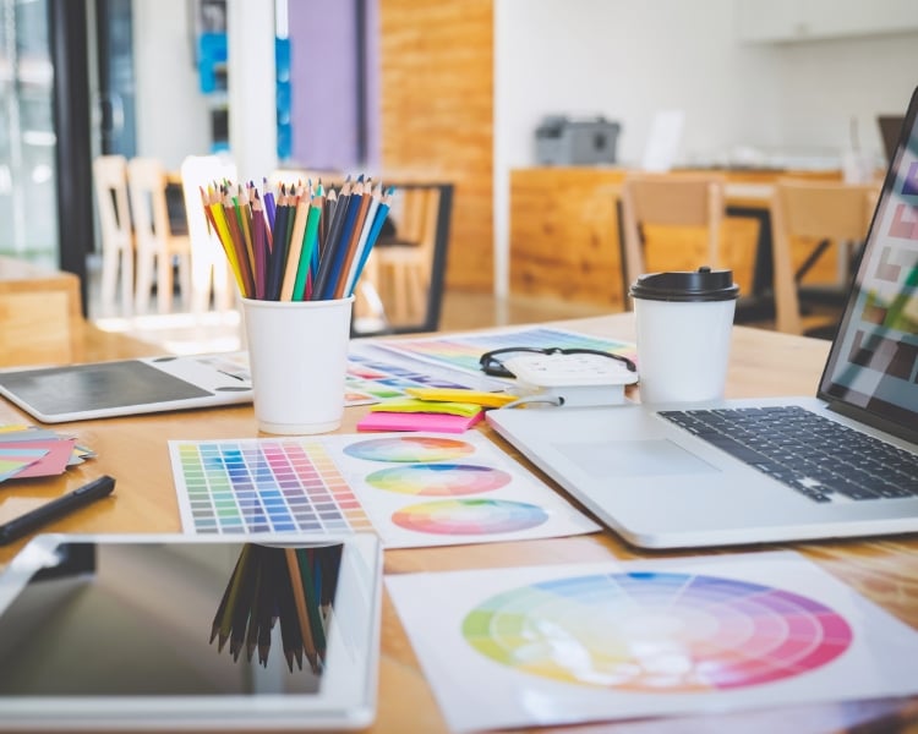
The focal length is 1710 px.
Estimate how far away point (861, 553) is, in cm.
99.1
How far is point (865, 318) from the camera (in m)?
1.219
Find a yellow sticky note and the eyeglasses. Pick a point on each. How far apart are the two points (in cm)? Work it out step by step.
Yellow sticky note: pixel (462, 396), depth ≈ 129.0 cm
Eyeglasses: pixel (509, 351), depth ≈ 147.4 cm
Gap in the image plane ≈ 5.5 cm
Depth gap = 147.4 - 129.0 = 18.4 cm
Straight-line distance = √(gap in the image plane² + depth gap²) = √(5.5² + 18.4²) = 19.2 cm
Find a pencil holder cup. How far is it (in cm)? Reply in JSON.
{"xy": [298, 362], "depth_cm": 122.2}
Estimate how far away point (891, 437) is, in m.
1.149
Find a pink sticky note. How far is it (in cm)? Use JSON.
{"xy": [417, 422], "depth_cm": 124.2}
